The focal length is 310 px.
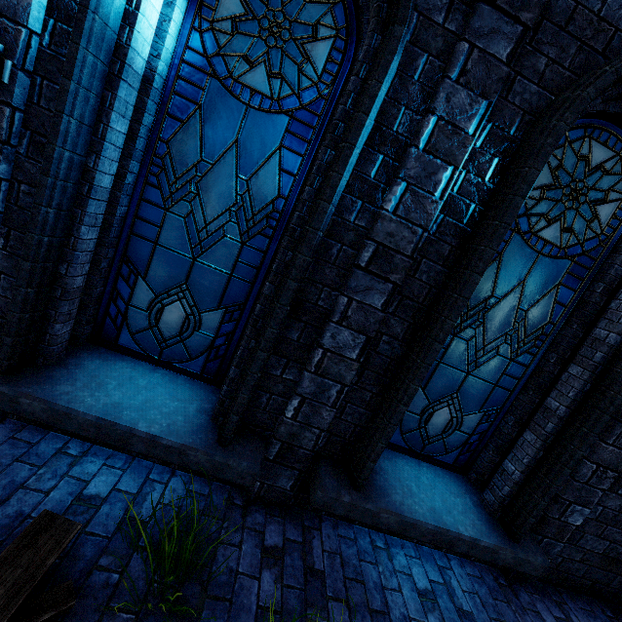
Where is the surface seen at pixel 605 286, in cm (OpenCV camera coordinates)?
(287, -24, 304)

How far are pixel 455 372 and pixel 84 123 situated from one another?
3.78 meters

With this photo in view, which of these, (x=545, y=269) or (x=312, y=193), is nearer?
(x=312, y=193)

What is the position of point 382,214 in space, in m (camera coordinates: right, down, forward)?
(0.55, -0.74, 2.40)

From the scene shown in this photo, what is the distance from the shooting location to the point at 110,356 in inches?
117

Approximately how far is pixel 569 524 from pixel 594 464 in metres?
0.76

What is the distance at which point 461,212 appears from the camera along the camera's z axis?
2496mm

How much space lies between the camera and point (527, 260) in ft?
9.98

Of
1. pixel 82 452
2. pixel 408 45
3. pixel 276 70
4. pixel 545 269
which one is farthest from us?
pixel 545 269

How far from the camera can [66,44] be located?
6.81ft

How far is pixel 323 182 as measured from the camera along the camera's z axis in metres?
2.23

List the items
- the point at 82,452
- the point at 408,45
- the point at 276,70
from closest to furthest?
the point at 408,45 → the point at 276,70 → the point at 82,452

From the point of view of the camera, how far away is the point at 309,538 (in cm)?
287

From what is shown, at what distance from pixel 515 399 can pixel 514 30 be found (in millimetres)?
3278

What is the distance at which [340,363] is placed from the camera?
8.84 feet

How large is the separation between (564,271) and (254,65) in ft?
11.2

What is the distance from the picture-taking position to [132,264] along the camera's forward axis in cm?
284

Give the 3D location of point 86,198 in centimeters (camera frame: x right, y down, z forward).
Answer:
(-163, -82, 226)

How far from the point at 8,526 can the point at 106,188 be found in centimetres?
240

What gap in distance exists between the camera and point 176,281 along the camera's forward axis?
9.52ft

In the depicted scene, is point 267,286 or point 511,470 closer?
point 267,286

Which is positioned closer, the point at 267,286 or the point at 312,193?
the point at 312,193

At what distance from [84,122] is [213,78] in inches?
41.6
